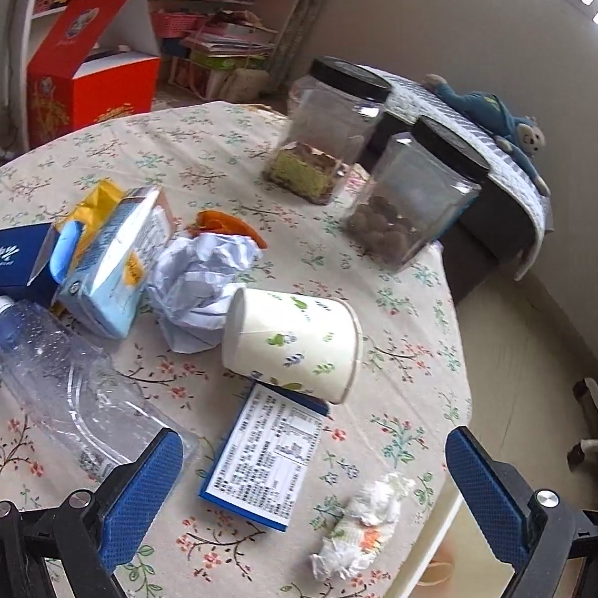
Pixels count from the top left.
In a photo editor, should I drag the blue-edged printed card at pixel (x=269, y=456) right or left to bring it horizontally closer to the crumpled white wrapper?
Options: left | right
right
Suppose you tipped the photo onto its side so its top edge faced right. Which of the paper cup or the blue-edged printed card at pixel (x=269, y=456) would sit nearer the right edge?
Options: the blue-edged printed card | the paper cup
the paper cup
If a robot mixed up left and right and fetched what it thought was the right one of the blue-edged printed card at pixel (x=269, y=456) and the crumpled white wrapper in this image, which would it bring, the crumpled white wrapper or the blue-edged printed card at pixel (x=269, y=456)?
Options: the blue-edged printed card | the crumpled white wrapper
the blue-edged printed card
Sweeping upward from the bottom border of the picture, would the paper cup be reached before the blue-edged printed card at pixel (x=269, y=456)?
Options: no | yes
no
